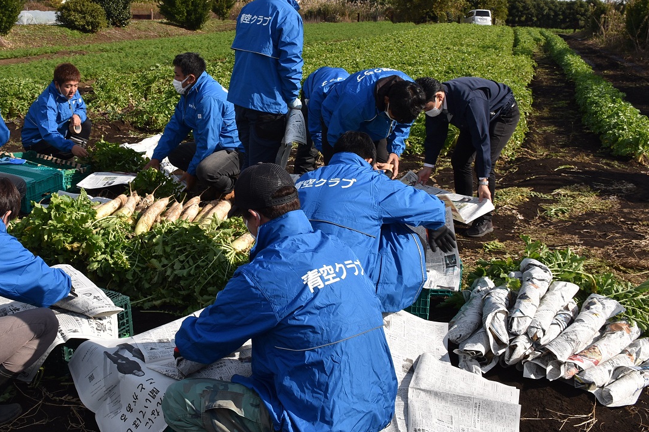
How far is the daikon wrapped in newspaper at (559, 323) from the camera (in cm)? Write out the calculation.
Endpoints: (576, 303), (536, 346)
True span ≈ 37.2 cm
Apparent span = √((576 − 536)² + (346 − 303)²) = 59 px
Focal length ≈ 620 px
Depth = focal length × true span ÷ apparent span = 620 × 37.2 ÷ 59 = 390.9 cm
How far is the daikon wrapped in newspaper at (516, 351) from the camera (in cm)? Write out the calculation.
Endpoints: (503, 361), (531, 340)
True span ≈ 21.1 cm
Apparent span = √((531 − 503)² + (361 − 340)²) = 35 px
Depth = focal length × true span ÷ apparent span = 620 × 21.1 ÷ 35 = 373.8 cm
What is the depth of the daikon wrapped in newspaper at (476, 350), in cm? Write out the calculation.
Endpoints: (458, 363), (491, 339)
True span ≈ 24.7 cm
Apparent span = √((491 − 458)² + (363 − 339)²) = 41 px
Depth = focal length × true span ÷ apparent span = 620 × 24.7 ÷ 41 = 373.5 cm
